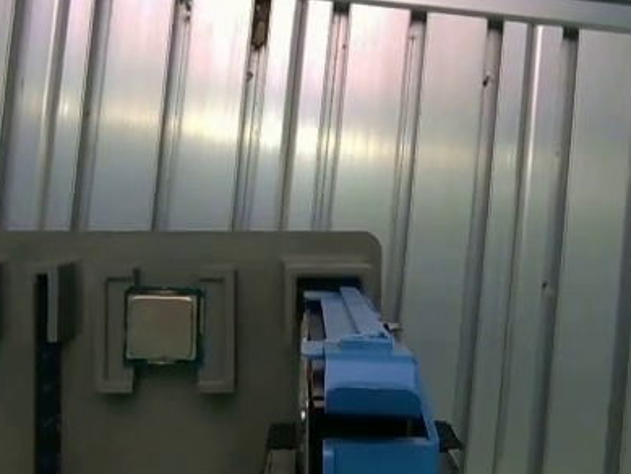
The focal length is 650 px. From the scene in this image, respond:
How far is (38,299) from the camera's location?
0.957 ft

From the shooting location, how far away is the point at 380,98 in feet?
1.064

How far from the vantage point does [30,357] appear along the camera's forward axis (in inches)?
11.79

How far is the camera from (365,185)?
1.066 feet

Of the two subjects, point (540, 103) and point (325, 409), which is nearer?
point (325, 409)

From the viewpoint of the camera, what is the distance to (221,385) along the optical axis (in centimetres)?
30.6

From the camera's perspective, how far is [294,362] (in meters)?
0.311

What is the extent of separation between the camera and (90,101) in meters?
0.320

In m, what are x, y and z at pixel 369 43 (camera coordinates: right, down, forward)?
(0.027, -0.099, 0.324)

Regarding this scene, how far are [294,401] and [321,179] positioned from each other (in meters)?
0.109

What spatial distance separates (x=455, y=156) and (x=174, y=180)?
0.143m

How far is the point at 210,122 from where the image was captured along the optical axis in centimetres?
32.1

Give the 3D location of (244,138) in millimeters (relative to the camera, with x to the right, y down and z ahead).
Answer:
(-36, -50, 323)

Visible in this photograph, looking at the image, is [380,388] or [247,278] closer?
[380,388]

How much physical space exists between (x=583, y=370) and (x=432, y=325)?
82mm

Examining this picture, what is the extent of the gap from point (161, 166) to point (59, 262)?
0.220 feet

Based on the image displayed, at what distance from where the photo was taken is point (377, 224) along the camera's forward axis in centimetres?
32.6

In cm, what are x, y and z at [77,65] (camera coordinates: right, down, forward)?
(-12.0, -8.6, 31.9)

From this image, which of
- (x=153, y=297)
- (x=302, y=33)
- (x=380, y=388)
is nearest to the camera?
(x=380, y=388)

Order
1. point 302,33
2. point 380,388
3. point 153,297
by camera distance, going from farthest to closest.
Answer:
point 302,33 > point 153,297 > point 380,388

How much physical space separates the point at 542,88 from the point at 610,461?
0.641 ft

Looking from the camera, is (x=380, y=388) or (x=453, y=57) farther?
(x=453, y=57)
